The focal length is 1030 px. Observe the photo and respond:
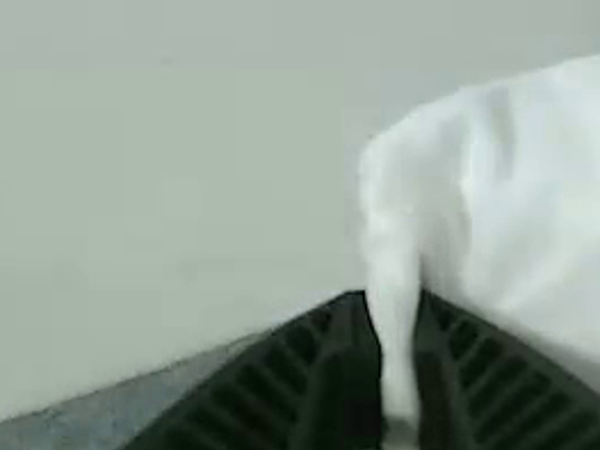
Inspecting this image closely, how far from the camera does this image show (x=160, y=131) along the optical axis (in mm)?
515

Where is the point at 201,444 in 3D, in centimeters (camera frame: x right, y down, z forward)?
(-0.9, 2.1, 10.5)

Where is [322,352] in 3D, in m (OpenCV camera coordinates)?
(0.003, 0.015, 0.120)

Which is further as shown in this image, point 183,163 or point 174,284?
point 174,284

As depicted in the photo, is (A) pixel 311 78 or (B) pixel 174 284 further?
(B) pixel 174 284

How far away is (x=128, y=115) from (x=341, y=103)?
101mm

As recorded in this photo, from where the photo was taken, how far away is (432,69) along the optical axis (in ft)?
1.599

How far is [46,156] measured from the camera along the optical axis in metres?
0.529

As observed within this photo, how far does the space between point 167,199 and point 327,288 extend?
10.7cm

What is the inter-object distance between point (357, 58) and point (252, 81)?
0.168 feet

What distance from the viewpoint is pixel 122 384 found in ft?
2.132

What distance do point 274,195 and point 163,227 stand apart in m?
0.063

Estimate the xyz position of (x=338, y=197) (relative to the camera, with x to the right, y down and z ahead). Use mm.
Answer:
(20, -14, 545)

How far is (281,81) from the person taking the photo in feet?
1.618

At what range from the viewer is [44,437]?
2.156 feet

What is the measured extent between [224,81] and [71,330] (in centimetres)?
20.3

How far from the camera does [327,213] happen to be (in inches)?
21.78

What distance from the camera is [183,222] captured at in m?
0.559

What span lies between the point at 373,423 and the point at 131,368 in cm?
53.4

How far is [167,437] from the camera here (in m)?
0.105
